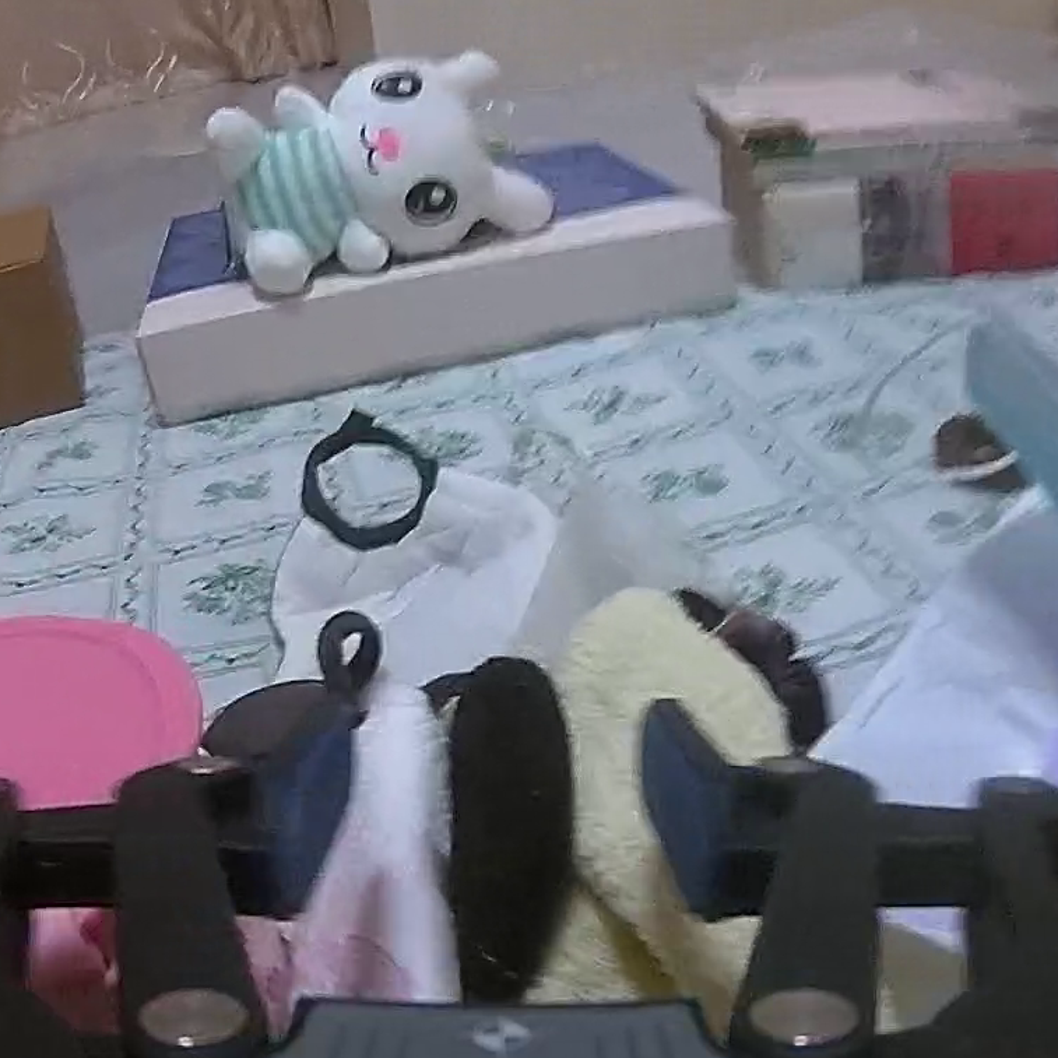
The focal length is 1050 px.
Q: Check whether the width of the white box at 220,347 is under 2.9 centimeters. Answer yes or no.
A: No
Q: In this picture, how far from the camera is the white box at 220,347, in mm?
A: Around 576 millimeters
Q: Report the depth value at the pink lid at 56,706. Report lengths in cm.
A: Around 18.0 centimeters
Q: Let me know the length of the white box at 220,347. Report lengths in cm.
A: Around 35.7 centimeters
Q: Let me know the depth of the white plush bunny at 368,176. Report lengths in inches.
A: Around 22.6 inches
